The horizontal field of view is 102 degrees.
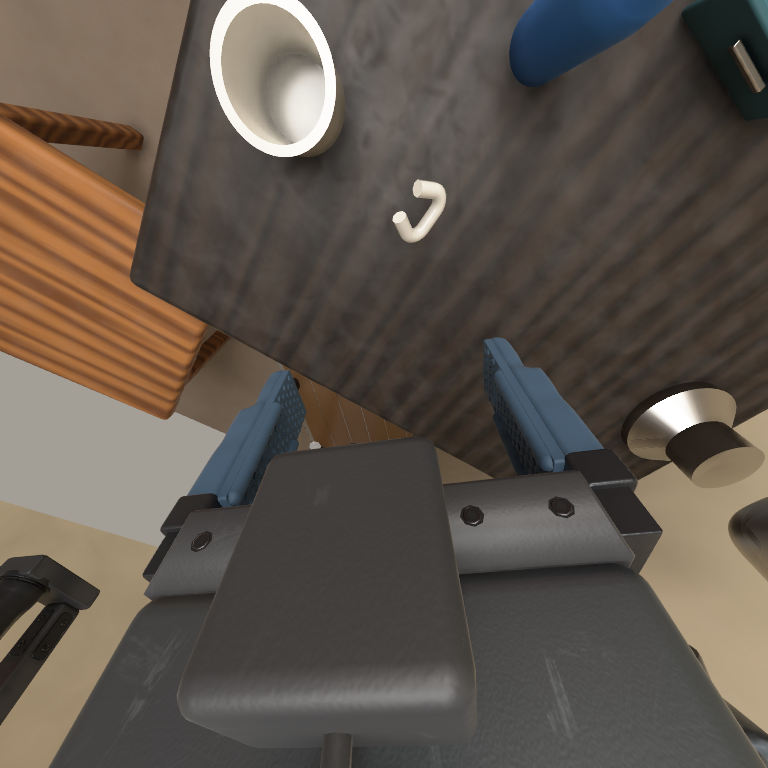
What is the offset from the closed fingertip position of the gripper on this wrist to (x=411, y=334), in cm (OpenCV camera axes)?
(4.3, -7.8, 34.8)

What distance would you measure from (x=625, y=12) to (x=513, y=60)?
161 mm

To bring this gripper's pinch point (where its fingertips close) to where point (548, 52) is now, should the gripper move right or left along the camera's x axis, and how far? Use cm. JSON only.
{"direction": "right", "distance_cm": 13.8}

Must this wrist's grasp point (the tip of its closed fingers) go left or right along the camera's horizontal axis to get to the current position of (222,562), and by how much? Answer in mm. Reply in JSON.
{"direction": "left", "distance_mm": 36}

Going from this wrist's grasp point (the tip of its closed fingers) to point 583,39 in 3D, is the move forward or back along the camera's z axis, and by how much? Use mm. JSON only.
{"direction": "forward", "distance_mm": 69}

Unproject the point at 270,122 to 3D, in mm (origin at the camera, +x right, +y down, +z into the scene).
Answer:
(-130, -299, 354)

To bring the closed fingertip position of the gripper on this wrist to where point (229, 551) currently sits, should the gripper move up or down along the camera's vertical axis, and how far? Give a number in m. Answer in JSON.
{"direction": "down", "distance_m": 0.039}

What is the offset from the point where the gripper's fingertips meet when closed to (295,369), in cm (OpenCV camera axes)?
(-15.9, -2.3, 39.0)

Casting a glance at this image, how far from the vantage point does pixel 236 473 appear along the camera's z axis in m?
0.10

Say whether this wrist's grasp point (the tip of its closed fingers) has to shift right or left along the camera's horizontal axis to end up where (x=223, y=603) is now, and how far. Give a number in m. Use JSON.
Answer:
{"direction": "left", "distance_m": 0.022}

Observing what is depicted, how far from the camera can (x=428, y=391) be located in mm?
571

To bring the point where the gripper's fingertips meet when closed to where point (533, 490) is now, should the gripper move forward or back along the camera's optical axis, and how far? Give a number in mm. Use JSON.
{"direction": "back", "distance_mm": 92}

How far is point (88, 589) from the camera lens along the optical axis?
400mm

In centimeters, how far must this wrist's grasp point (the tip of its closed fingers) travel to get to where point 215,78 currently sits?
31.7

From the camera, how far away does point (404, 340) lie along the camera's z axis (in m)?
0.51

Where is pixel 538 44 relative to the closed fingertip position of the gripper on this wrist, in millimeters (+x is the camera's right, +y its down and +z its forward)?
(132, -292, 111)

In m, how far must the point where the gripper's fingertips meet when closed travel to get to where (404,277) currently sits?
0.34

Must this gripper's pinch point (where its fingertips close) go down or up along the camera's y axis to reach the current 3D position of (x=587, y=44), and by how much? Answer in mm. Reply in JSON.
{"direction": "up", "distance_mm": 249}

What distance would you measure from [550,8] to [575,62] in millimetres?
44
